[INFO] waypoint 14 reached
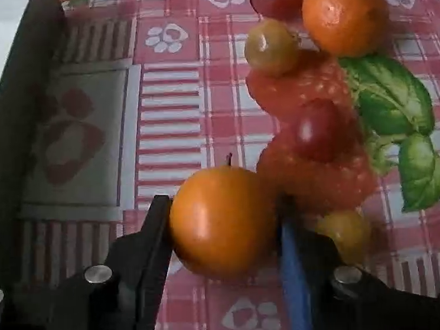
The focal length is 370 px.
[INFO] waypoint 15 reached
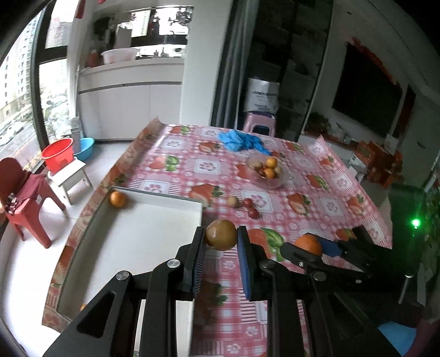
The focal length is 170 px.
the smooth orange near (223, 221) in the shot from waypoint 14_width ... 3.3 cm
